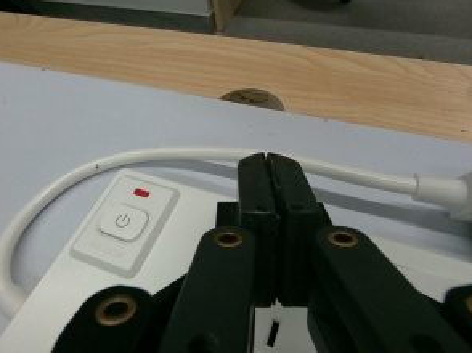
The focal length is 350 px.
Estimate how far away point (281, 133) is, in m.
0.192
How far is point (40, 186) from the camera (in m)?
0.182
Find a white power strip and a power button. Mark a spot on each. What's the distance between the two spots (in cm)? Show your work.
White power strip: at (130, 247), depth: about 12.6 cm
Power button: at (124, 222), depth: about 13.2 cm
Offset across the image: about 0.9 cm
Depth offset = 13.2 - 12.6 = 0.6 cm
Distance = sqrt(offset across the image^2 + depth offset^2) = sqrt(0.9^2 + 0.6^2) = 1.1 cm
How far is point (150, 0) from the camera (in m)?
1.419
